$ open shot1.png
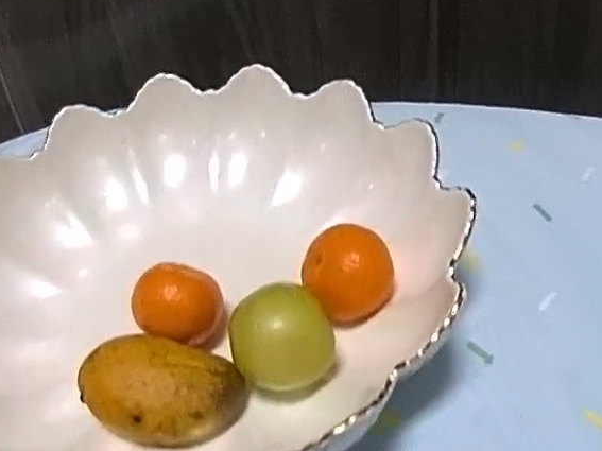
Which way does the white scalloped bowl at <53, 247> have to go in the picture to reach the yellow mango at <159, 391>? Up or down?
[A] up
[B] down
B
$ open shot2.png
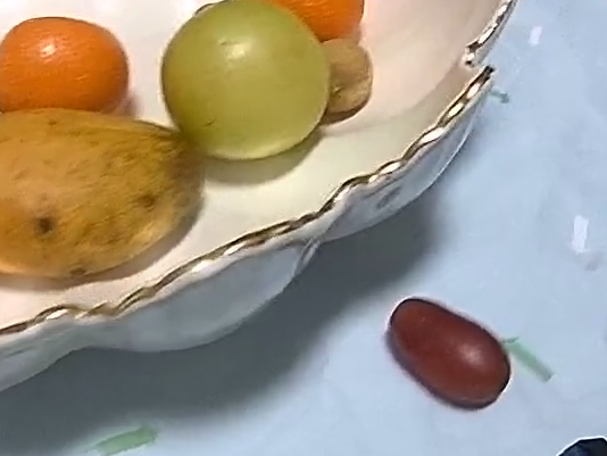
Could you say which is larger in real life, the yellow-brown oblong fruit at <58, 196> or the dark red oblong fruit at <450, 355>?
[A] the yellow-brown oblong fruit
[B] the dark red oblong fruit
A
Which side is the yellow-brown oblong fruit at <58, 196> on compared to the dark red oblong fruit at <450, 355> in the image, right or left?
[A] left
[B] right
A
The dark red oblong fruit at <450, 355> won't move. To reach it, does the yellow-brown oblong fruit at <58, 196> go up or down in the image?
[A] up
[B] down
B
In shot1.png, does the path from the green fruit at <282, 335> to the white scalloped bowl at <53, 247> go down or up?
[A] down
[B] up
B
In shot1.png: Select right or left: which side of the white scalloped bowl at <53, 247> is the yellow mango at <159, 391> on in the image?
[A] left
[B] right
B
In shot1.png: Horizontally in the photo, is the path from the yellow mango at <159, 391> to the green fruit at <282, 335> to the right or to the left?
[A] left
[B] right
B
